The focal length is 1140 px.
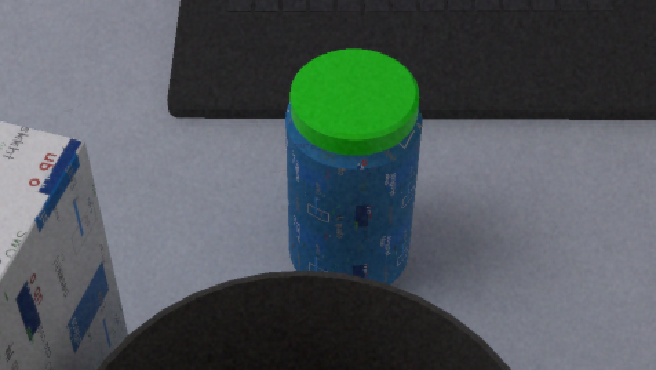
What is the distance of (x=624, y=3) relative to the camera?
793 mm

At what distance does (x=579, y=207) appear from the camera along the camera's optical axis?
69.1 centimetres

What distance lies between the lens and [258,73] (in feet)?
2.450

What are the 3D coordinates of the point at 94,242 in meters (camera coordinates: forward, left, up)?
(0.510, 0.106, -0.026)

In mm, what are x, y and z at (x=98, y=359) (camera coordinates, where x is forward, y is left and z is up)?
(551, 112, -85)

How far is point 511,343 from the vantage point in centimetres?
62.8

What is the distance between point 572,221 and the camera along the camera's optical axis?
0.684 meters

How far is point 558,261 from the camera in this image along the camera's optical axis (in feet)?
2.180

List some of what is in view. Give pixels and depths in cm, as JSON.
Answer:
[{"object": "jar", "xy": [352, 164], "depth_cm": 55.7}, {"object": "box", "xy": [13, 308], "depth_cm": 44.3}]

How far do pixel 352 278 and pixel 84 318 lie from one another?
125 millimetres

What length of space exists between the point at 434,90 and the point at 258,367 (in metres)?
0.252

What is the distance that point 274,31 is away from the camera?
774 mm

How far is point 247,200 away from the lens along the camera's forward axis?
0.692 meters
